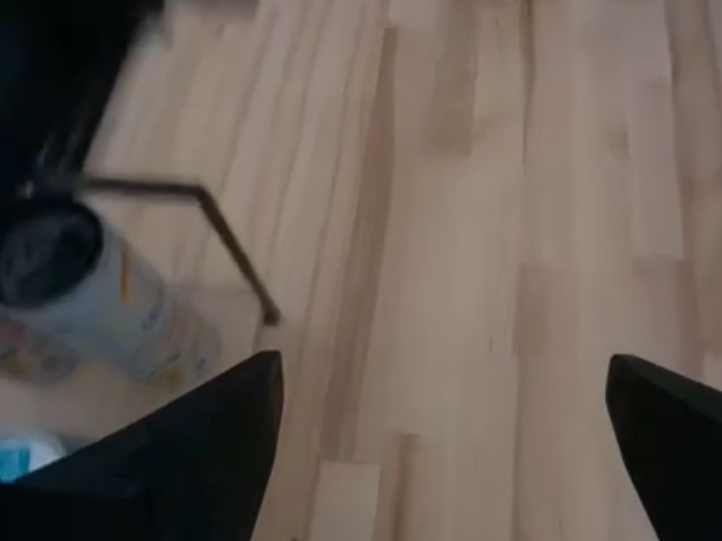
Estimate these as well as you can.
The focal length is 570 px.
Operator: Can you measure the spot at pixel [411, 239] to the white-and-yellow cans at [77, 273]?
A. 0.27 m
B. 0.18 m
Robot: A.
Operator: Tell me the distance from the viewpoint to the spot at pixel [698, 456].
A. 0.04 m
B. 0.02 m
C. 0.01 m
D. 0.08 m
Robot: D.
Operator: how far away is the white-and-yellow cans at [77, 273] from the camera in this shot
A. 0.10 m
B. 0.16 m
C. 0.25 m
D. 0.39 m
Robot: C.
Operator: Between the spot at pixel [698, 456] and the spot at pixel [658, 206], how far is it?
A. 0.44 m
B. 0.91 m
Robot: A.
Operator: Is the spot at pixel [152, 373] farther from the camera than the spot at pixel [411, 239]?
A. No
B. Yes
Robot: A.
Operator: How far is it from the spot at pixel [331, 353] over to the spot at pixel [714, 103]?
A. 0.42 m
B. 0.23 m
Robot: A.
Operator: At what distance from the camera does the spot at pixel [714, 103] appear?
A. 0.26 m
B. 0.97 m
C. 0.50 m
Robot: C.
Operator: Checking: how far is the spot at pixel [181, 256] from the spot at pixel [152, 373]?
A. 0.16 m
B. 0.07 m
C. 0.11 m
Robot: A.
